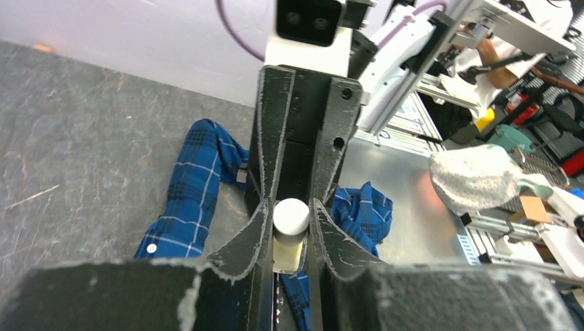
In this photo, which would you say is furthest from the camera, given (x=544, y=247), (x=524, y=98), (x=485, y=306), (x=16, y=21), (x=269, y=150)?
(x=524, y=98)

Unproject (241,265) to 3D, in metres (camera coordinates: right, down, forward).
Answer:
(-0.013, 0.023, 0.071)

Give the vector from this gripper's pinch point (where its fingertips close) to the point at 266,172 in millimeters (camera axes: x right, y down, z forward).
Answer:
(-16, -15, 29)

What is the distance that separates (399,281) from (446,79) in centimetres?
152.9

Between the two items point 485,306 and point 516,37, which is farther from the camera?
point 516,37

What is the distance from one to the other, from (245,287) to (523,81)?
4576 millimetres

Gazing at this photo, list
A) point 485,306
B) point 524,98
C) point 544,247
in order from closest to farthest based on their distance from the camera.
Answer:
point 485,306, point 544,247, point 524,98

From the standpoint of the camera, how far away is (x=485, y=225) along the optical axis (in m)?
0.774

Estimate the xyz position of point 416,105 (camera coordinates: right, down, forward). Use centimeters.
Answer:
(46.9, -23.7, 116.6)

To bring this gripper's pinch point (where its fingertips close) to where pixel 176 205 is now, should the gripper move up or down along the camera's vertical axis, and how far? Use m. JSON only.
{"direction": "down", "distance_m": 0.045}

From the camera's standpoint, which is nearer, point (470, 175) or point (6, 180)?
point (6, 180)

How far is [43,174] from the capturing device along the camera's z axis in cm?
48.3

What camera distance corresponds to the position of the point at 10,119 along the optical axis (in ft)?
1.728

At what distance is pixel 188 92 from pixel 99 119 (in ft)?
0.710

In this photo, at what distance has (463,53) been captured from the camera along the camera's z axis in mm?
1329

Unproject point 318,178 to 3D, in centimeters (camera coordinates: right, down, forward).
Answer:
(1.3, 0.8, 18.0)

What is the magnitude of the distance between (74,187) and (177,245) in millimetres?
216

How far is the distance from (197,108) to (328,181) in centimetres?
61.6

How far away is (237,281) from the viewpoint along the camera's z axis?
0.043 metres

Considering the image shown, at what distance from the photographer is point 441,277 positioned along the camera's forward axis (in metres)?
0.034

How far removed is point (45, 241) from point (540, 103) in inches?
170.86

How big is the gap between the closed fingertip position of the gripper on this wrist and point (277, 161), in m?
0.040

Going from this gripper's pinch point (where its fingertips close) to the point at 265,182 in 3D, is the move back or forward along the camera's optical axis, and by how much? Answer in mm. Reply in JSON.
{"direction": "forward", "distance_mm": 26}

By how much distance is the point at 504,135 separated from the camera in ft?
8.939

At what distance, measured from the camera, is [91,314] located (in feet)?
0.102

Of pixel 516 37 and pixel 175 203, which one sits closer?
pixel 175 203

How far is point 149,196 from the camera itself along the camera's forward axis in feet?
1.714
